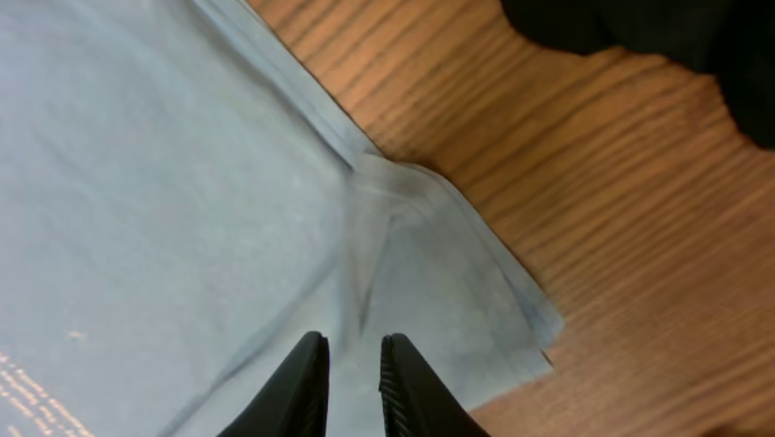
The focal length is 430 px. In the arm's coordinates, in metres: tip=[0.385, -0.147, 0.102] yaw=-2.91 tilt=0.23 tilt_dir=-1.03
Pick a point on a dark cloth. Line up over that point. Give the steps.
Dark cloth: pixel (686, 12)
Spot straight below the gripper: (370, 227)
Gap right in the picture ≈ 0.119 m
Gap up in the picture ≈ 0.090 m
Picture right, in the arm's axes = (cos(yaw), sin(yaw)) = (cos(-2.91), sin(-2.91)) = (-0.973, -0.230)
Picture up, in the arm's axes = (-sin(yaw), cos(yaw)) = (0.230, -0.973)
Move = gap right * picture right + gap up * picture up = 0.119 * (-0.973, -0.230) + 0.090 * (0.230, -0.973) = (-0.095, -0.115) m
Goal = tip + move = (0.385, -0.147) + (-0.095, -0.115) = (0.290, -0.262) m
Distance to move = sqrt((-0.095)^2 + (-0.115)^2) = 0.149 m
Lined up already (within 0.02 m)? 0.149 >= 0.02, so no
